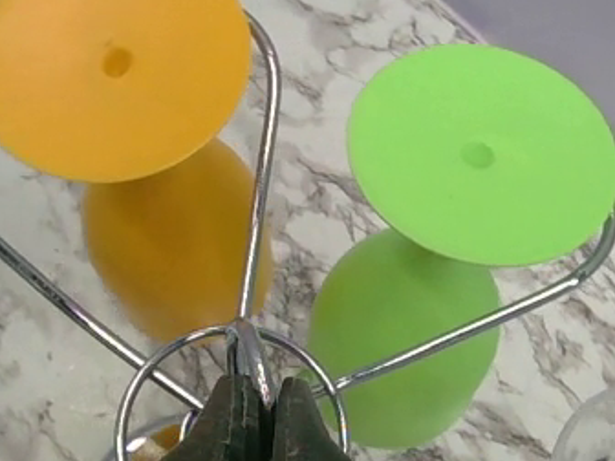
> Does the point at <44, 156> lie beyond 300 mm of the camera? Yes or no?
no
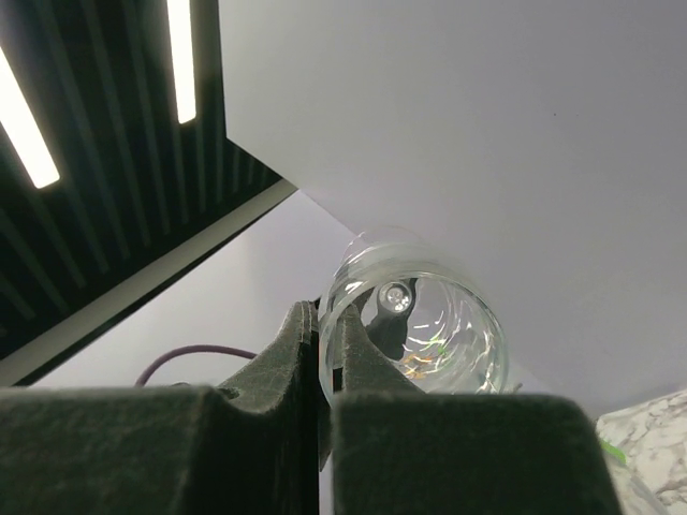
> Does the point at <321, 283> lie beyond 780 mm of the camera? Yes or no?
yes
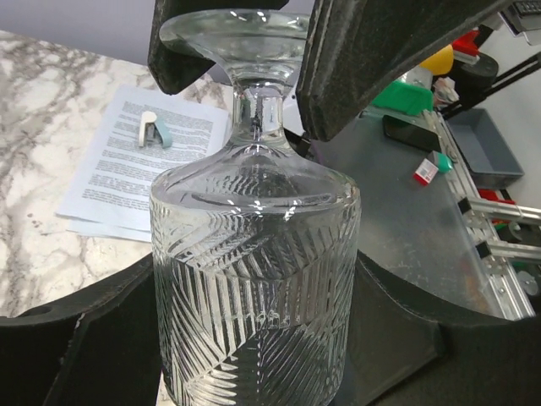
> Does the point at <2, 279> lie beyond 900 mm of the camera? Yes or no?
no
